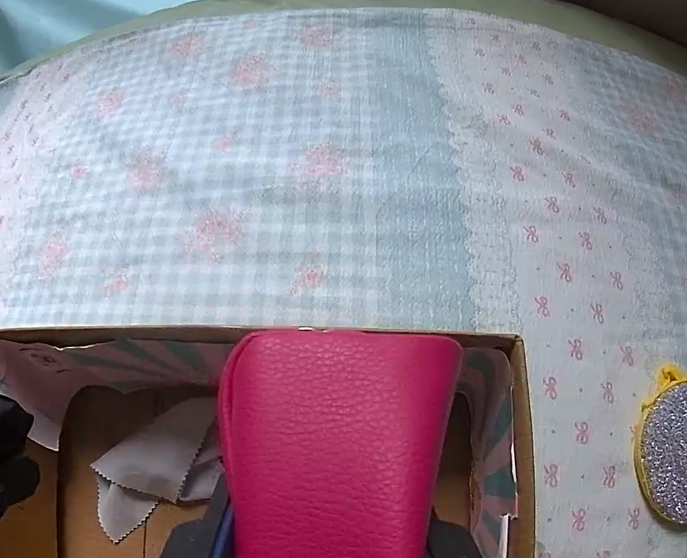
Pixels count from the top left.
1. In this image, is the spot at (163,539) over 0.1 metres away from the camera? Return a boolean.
true
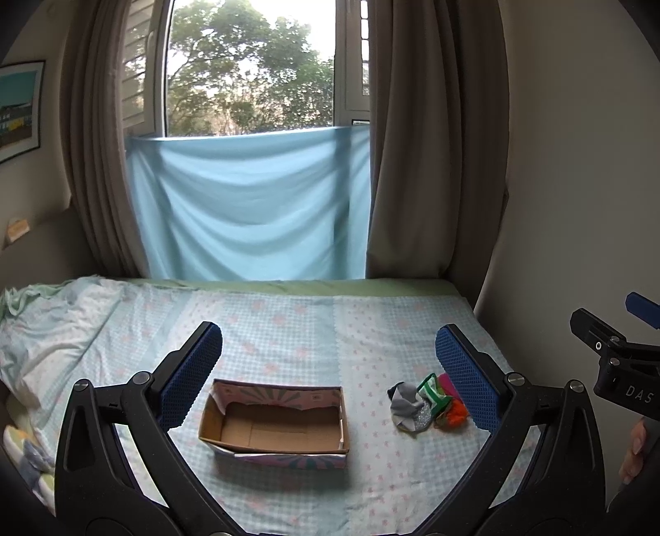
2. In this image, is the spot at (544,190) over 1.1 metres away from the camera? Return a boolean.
false
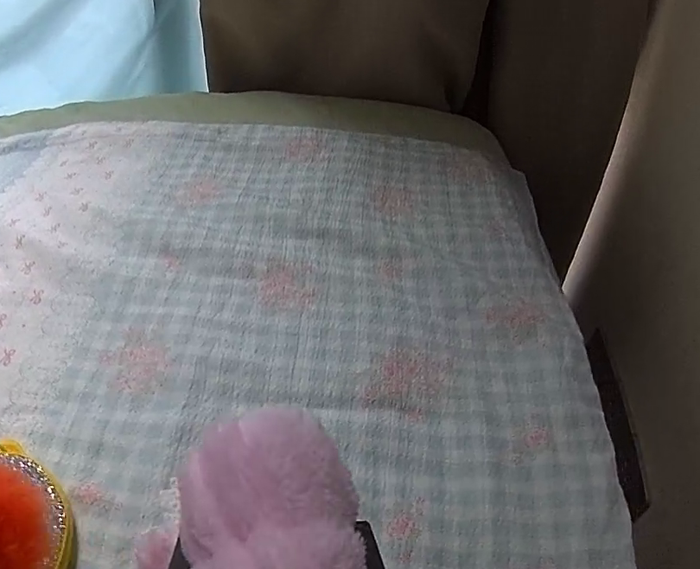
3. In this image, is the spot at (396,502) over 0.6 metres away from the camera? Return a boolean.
false
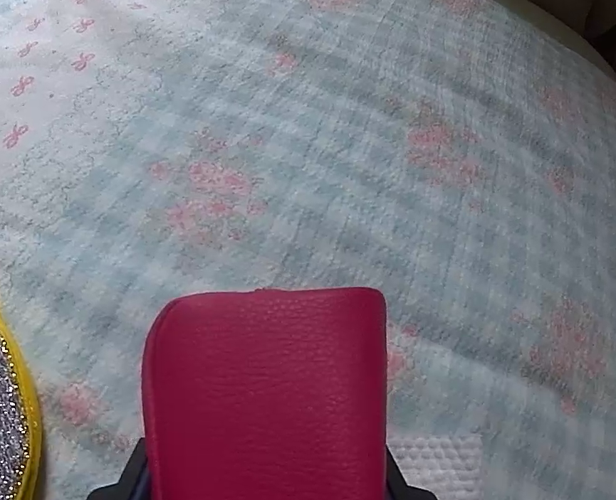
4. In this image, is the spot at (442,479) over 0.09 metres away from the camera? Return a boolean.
true
